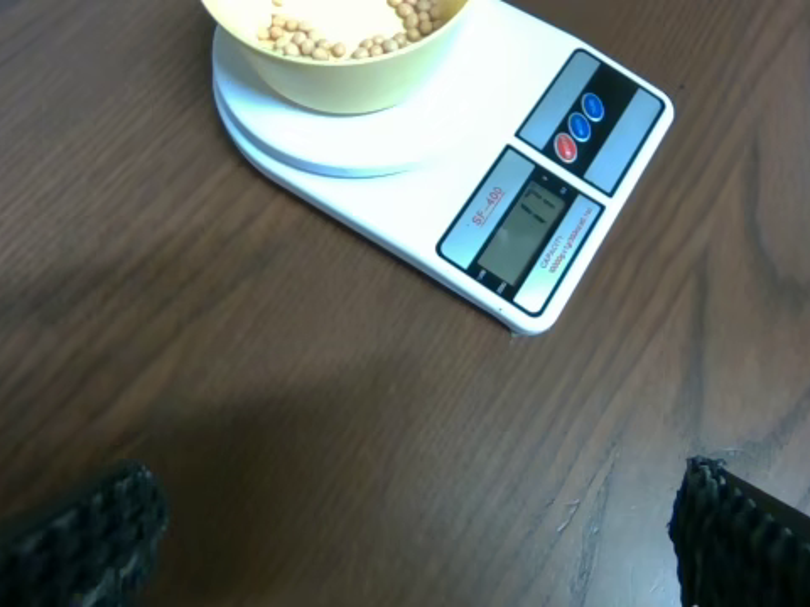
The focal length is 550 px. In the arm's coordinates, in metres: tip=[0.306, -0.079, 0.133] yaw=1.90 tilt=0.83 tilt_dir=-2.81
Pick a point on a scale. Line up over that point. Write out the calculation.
Scale: at (481, 176)
Going straight down, the gripper lands at: (422, 510)
Gap right in the picture: about 0.027 m
Gap up in the picture: about 0.145 m
Picture right, in the arm's axes = (cos(yaw), sin(yaw)) = (cos(1.90), sin(1.90)) = (-0.323, 0.946)
Picture up, in the arm's axes = (-sin(yaw), cos(yaw)) = (-0.946, -0.323)
Move = gap right * picture right + gap up * picture up = 0.027 * (-0.323, 0.946) + 0.145 * (-0.946, -0.323) = (-0.146, -0.021) m
New position = tip + move = (0.306, -0.079) + (-0.146, -0.021) = (0.160, -0.100) m
Length of the move = sqrt((-0.146)^2 + (-0.021)^2) = 0.148 m
Already lined up (within 0.02 m)? 0.148 >= 0.02, so no
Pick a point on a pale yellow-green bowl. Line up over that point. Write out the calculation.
Pale yellow-green bowl: at (358, 85)
Going straight down, the gripper lands at: (422, 510)
Gap right in the picture: about -0.026 m
Gap up in the picture: about 0.156 m
Picture right, in the arm's axes = (cos(yaw), sin(yaw)) = (cos(1.90), sin(1.90)) = (-0.323, 0.946)
Picture up, in the arm's axes = (-sin(yaw), cos(yaw)) = (-0.946, -0.323)
Move = gap right * picture right + gap up * picture up = -0.026 * (-0.323, 0.946) + 0.156 * (-0.946, -0.323) = (-0.139, -0.075) m
New position = tip + move = (0.306, -0.079) + (-0.139, -0.075) = (0.167, -0.154) m
Length of the move = sqrt((-0.139)^2 + (-0.075)^2) = 0.158 m
Already lined up (within 0.02 m)? 0.158 >= 0.02, so no
